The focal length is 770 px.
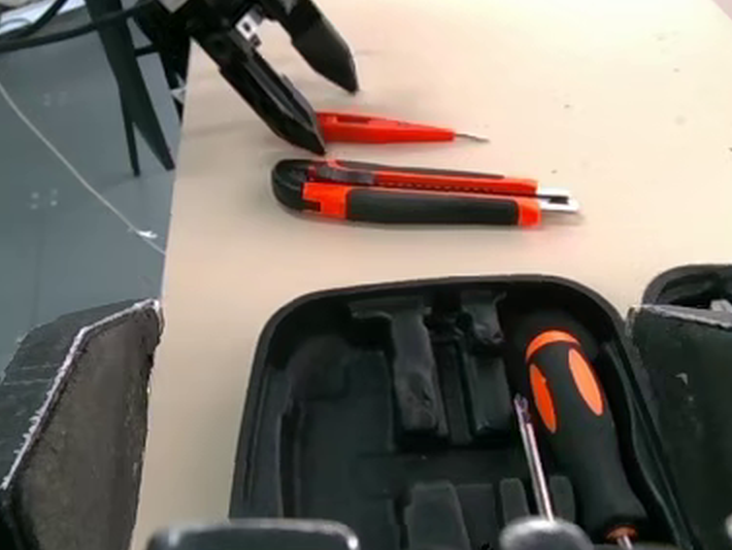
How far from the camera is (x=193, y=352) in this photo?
32.8 centimetres

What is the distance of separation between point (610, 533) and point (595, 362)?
73mm

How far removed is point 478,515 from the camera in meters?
0.247

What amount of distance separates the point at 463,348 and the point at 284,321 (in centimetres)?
7.0

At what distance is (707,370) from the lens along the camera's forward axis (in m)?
0.085

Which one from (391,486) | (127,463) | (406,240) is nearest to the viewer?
(127,463)

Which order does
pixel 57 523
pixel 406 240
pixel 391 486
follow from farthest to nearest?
1. pixel 406 240
2. pixel 391 486
3. pixel 57 523

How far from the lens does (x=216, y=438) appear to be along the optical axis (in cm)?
29.4

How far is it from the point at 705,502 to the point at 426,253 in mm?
290

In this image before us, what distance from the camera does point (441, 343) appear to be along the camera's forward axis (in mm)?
306

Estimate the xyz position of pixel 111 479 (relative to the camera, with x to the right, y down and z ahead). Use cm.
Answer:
(-2.6, 2.1, 7.8)

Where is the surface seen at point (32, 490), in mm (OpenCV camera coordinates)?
(-26, 17, 60)

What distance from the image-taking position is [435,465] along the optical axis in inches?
10.72

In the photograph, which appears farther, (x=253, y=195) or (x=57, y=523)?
(x=253, y=195)

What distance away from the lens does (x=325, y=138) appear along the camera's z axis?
448 millimetres

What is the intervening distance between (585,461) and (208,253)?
8.15 inches

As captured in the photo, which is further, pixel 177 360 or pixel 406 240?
pixel 406 240

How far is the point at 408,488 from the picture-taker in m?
0.261

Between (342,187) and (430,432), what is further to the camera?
(342,187)

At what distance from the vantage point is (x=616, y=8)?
1.898 feet

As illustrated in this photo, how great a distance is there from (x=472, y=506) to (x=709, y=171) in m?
0.260

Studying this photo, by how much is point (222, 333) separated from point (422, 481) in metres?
0.117

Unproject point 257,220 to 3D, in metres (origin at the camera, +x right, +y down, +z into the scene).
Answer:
(-0.055, -0.028, 0.398)
